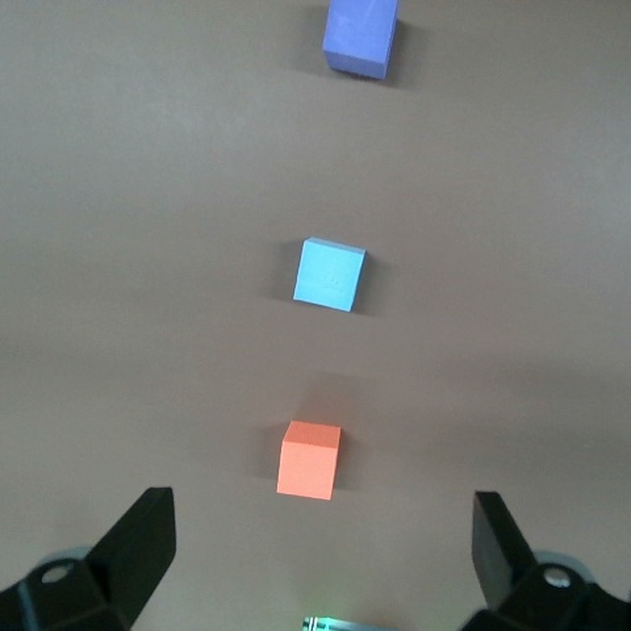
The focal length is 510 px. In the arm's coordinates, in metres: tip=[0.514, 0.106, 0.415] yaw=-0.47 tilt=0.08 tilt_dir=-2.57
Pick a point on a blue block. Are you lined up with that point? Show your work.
Blue block: pixel (360, 25)
Spot straight below the gripper: (363, 302)
Offset right in the picture ~ 0.003 m
Offset up in the picture ~ 0.268 m
Picture right, in the arm's axes = (cos(yaw), sin(yaw)) = (cos(-0.47), sin(-0.47)) = (0.892, -0.453)
Picture up, in the arm's axes = (-sin(yaw), cos(yaw)) = (0.453, 0.892)
Move = offset right * picture right + offset up * picture up = 0.003 * (0.892, -0.453) + 0.268 * (0.453, 0.892) = (0.124, 0.238) m
Target = tip + move = (0.514, 0.106) + (0.124, 0.238) = (0.638, 0.344) m
Length of the move = sqrt(0.124**2 + 0.238**2) = 0.268 m
Lined up (within 0.02 m)? 0.268 >= 0.02, so no
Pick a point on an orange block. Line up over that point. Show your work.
Orange block: pixel (310, 443)
Spot straight below the gripper: (363, 302)
Offset right in the picture ~ -0.059 m
Offset up in the picture ~ -0.150 m
Picture right, in the arm's axes = (cos(yaw), sin(yaw)) = (cos(-0.47), sin(-0.47)) = (0.892, -0.453)
Picture up, in the arm's axes = (-sin(yaw), cos(yaw)) = (0.453, 0.892)
Move = offset right * picture right + offset up * picture up = -0.059 * (0.892, -0.453) + (-0.150) * (0.453, 0.892) = (-0.121, -0.107) m
Target = tip + move = (0.514, 0.106) + (-0.121, -0.107) = (0.393, -0.001) m
Length of the move = sqrt((-0.121)**2 + (-0.107)**2) = 0.162 m
Lined up before the move (within 0.02 m)? 0.162 >= 0.02, so no
